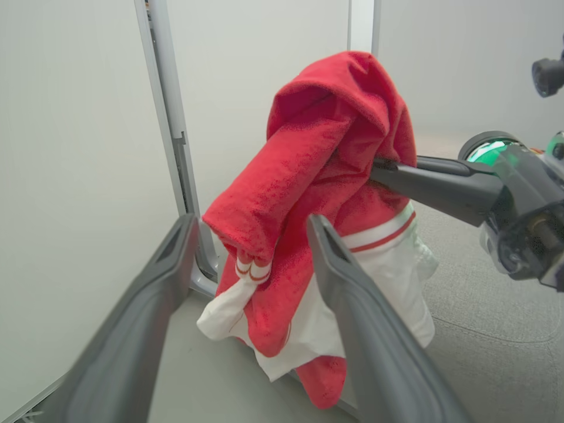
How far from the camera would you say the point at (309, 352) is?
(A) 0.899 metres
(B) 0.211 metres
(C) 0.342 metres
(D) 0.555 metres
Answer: (B) 0.211 metres
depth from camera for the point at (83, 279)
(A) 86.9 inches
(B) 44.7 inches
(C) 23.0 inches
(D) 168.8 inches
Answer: (C) 23.0 inches
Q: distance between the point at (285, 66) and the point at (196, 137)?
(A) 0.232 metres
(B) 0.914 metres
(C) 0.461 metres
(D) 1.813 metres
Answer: (C) 0.461 metres
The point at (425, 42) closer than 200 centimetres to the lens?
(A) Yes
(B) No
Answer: (A) Yes
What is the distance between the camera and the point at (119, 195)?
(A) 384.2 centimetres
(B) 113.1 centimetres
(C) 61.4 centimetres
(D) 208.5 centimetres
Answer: (C) 61.4 centimetres
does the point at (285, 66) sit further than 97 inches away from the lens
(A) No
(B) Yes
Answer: (A) No
